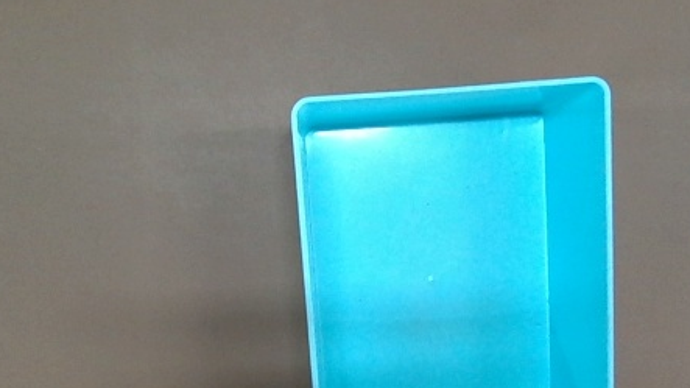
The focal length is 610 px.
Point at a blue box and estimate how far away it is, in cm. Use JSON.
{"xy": [455, 206], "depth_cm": 56.2}
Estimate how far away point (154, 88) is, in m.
0.541
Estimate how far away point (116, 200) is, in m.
0.552
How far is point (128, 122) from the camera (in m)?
0.544
